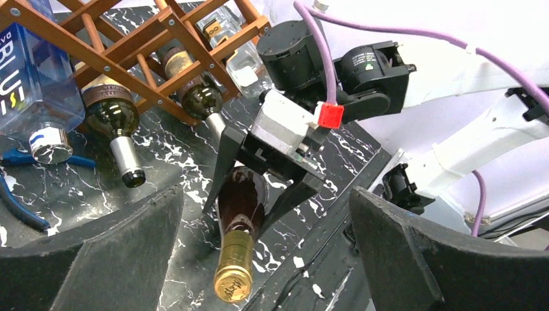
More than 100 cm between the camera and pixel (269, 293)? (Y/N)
N
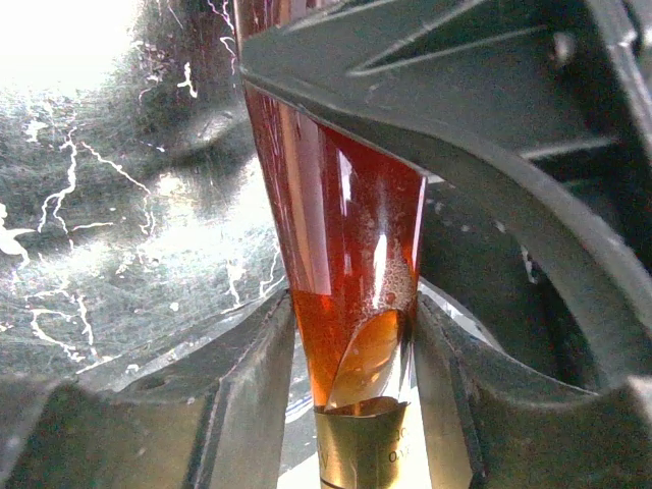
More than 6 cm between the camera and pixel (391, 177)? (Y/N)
Y
